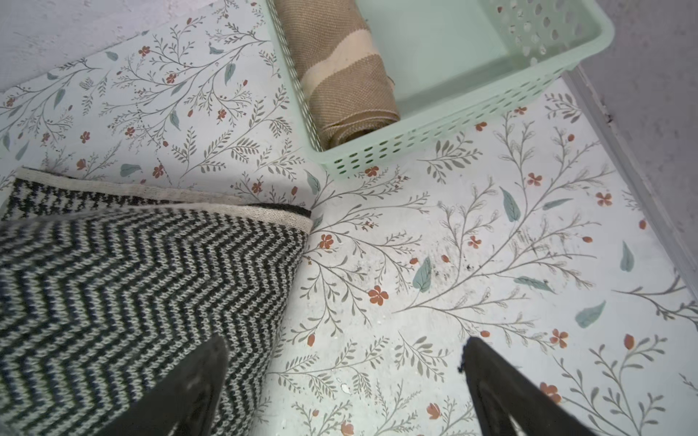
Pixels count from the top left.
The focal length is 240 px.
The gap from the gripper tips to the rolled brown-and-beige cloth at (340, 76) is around 217 millimeters.
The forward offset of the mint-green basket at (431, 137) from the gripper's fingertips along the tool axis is 198 millimeters.
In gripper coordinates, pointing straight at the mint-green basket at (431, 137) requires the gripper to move up.
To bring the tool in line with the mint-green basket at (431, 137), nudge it right.
